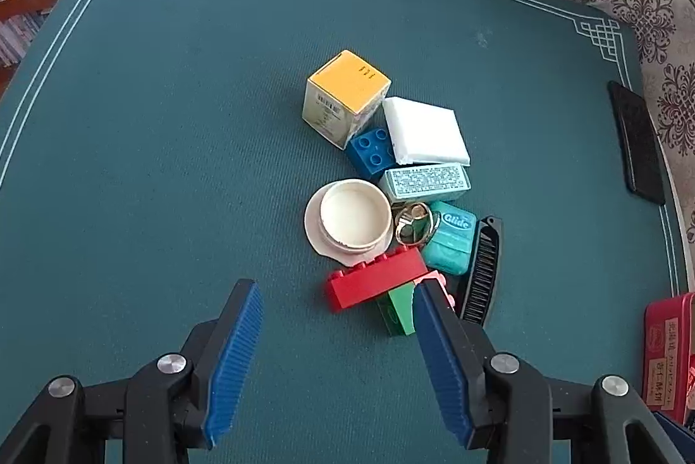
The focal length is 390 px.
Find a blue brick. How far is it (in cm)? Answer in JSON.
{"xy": [370, 150], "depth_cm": 28.4}
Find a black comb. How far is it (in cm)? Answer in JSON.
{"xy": [475, 302], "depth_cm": 25.9}
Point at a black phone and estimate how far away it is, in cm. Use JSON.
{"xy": [637, 133], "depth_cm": 37.3}
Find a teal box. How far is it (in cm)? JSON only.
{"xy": [447, 253], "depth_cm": 26.6}
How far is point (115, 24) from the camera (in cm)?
31.9
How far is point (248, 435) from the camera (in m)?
0.211
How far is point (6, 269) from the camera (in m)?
0.217
